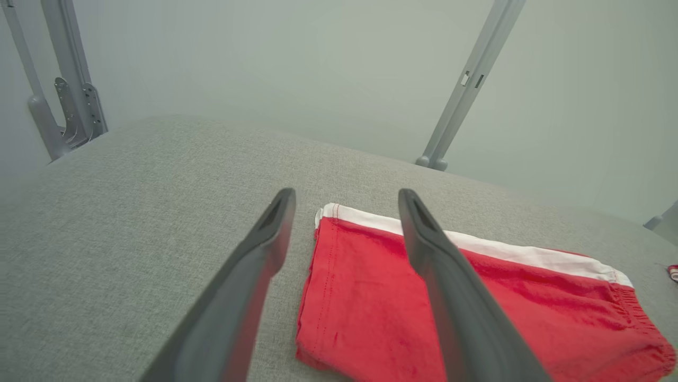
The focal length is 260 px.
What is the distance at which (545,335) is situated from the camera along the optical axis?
20.7 cm

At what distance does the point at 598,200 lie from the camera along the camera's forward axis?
2.766 feet

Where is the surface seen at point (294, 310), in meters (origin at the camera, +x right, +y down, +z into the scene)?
(-0.034, 0.092, 0.191)

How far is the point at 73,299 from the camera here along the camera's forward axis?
16.2 centimetres

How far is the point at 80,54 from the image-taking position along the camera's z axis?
0.563m

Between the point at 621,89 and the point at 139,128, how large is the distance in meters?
1.054

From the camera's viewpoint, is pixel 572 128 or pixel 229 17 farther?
pixel 572 128

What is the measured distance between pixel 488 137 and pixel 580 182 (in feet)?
1.237

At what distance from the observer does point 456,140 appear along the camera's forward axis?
73.1 cm

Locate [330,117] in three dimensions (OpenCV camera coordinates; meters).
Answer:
(-0.026, -0.175, 0.683)

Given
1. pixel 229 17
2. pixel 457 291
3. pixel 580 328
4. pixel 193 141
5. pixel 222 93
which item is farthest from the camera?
pixel 222 93

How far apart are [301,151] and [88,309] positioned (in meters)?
0.279

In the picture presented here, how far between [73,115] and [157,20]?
35.9 cm

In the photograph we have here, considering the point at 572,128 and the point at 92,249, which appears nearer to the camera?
the point at 92,249

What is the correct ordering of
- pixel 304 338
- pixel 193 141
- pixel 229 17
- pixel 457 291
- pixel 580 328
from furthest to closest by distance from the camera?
pixel 229 17 > pixel 193 141 > pixel 580 328 > pixel 304 338 > pixel 457 291

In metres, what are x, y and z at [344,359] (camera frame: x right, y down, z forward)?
(0.003, 0.111, 0.164)

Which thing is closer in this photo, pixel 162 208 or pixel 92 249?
pixel 92 249

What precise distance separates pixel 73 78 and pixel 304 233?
2.475ft

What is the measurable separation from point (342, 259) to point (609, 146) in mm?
946

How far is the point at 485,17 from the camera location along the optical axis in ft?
1.836

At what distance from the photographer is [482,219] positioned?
339 mm

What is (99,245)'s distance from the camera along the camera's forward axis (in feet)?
0.641

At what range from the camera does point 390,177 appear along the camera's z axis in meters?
0.377
